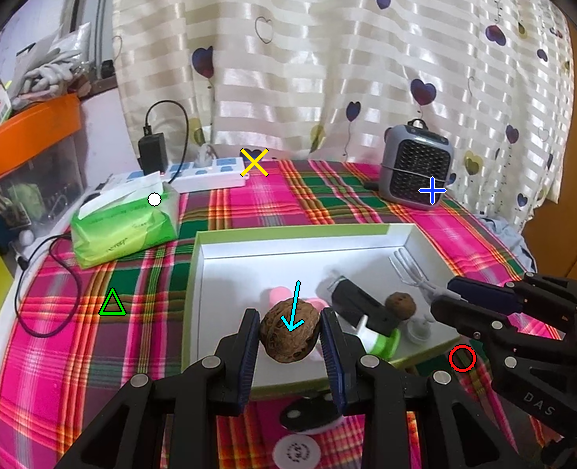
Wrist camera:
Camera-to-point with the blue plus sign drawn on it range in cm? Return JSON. {"result_cm": 34}
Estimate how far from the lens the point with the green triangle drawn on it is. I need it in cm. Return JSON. {"result_cm": 18}
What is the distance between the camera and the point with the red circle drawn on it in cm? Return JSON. {"result_cm": 16}
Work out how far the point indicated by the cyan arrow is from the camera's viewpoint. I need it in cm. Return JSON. {"result_cm": 10}
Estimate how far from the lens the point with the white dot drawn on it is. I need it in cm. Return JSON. {"result_cm": 25}
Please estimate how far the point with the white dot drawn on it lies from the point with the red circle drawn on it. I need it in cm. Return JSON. {"result_cm": 36}
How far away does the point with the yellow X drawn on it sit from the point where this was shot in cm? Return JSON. {"result_cm": 47}
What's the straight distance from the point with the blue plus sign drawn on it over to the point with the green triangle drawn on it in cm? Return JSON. {"result_cm": 45}
